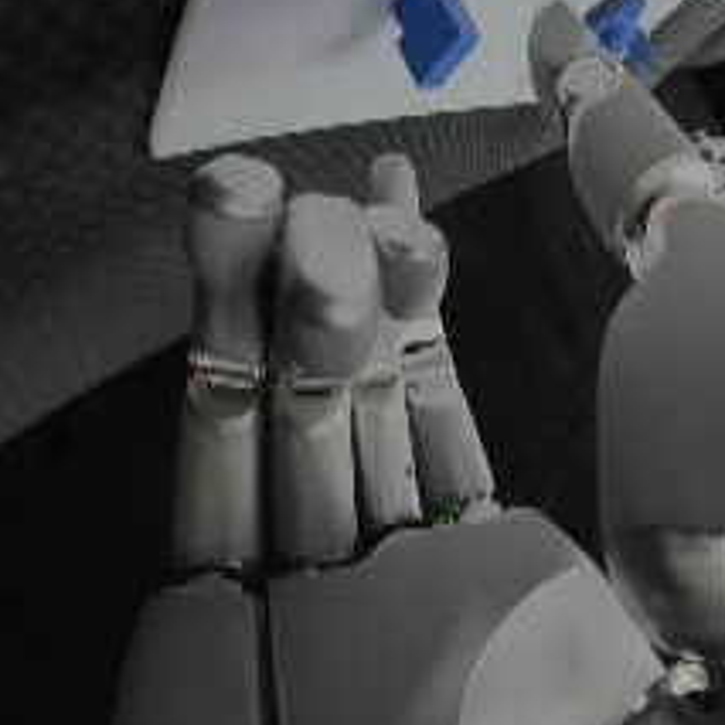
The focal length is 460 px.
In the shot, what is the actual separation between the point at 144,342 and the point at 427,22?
0.693 ft

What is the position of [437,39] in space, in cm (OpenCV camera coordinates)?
(1.8, -7.2, 11.3)

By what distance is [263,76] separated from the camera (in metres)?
0.126

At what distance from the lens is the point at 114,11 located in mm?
85

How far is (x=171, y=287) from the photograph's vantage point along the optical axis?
22.2 centimetres

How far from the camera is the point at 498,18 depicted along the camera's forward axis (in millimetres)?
164

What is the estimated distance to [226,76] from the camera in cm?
11.7

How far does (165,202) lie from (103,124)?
0.165 feet

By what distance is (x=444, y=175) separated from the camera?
358mm

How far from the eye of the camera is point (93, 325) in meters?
0.203

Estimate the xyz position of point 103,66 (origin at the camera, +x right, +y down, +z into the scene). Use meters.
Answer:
(-0.067, -0.052, 0.096)

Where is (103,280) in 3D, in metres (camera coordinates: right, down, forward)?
(-0.107, -0.021, 0.177)

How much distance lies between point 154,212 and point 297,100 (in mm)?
64

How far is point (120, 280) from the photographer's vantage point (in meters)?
0.187

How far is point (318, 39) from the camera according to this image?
124 mm

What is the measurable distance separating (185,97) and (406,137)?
0.155 metres
